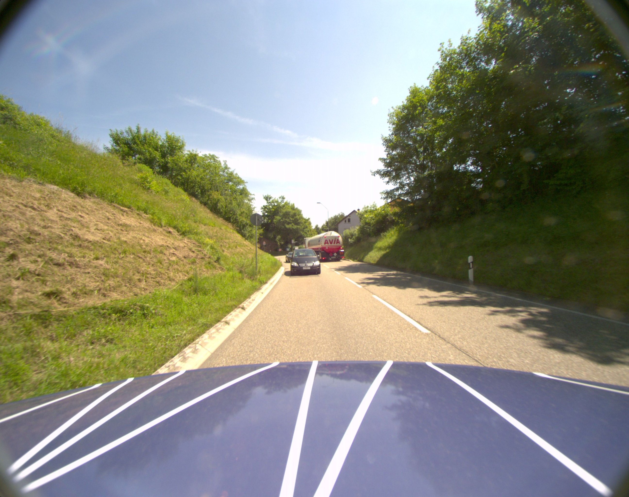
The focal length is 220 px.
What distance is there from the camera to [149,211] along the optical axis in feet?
30.0

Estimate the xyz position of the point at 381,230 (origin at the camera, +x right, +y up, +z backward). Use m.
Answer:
(7.64, 2.35, -25.76)

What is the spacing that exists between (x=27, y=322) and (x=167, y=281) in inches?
117

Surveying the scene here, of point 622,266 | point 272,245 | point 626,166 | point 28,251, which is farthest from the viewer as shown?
point 272,245

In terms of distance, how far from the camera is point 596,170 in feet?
26.5

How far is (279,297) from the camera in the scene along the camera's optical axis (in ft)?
24.9

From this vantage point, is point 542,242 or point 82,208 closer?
point 82,208

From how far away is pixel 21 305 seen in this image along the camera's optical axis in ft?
10.3

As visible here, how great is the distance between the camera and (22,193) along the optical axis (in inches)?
208

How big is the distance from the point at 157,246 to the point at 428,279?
11264 mm

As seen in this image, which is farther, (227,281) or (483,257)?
(483,257)

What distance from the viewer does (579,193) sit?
8557 millimetres

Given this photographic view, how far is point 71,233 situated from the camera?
5234 millimetres

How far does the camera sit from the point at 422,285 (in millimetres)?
9128

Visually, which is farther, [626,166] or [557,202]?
[557,202]

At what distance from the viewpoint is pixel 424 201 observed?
1664 centimetres

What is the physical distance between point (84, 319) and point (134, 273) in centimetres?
221

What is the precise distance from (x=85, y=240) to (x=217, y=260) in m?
4.28

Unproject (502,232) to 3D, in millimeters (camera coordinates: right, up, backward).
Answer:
(8370, 845, -9887)

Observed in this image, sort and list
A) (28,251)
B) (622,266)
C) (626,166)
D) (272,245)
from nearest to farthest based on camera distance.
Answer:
(28,251) → (622,266) → (626,166) → (272,245)

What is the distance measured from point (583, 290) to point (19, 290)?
1157 cm

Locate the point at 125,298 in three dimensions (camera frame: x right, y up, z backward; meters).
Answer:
(-3.85, -0.96, -4.47)

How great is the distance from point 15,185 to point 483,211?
1894 cm
